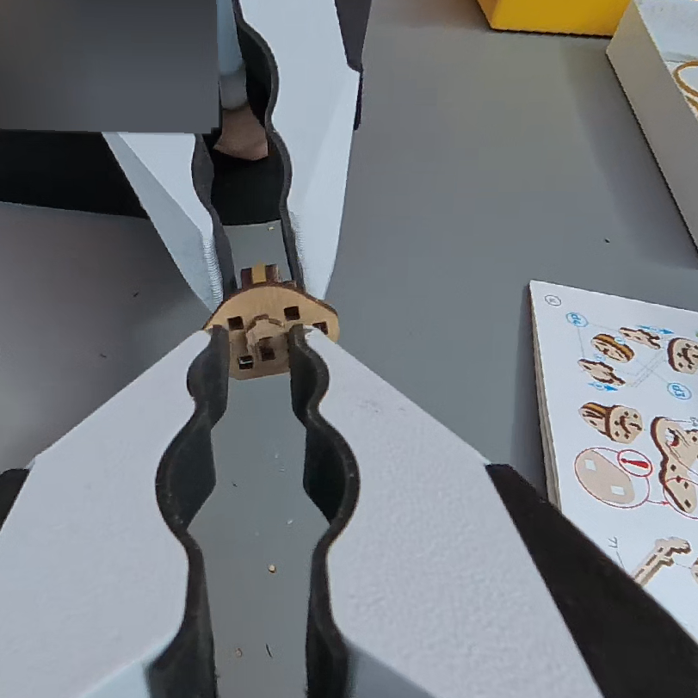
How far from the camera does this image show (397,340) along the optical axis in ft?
0.840

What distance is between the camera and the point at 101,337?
0.233 metres

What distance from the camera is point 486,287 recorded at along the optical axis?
0.283 m

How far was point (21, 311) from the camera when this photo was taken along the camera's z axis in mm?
234

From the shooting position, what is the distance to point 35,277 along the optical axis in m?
0.246

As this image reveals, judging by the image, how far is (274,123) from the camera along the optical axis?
177 millimetres

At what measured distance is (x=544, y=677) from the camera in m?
0.069
